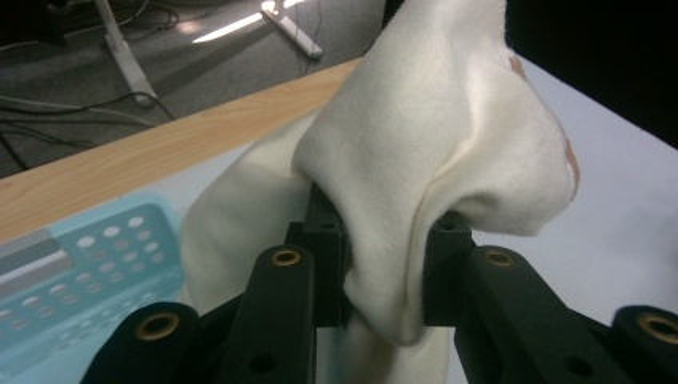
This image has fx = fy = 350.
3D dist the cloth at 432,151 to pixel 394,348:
5.1 cm.
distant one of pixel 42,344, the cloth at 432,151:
Pixel 42,344.
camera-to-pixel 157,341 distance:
5.5 cm.
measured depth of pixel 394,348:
8.8 cm.
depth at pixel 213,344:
6.6 cm.
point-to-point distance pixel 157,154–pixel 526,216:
38.9 cm.
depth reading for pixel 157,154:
38.5 cm.
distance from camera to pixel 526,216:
9.3 cm.
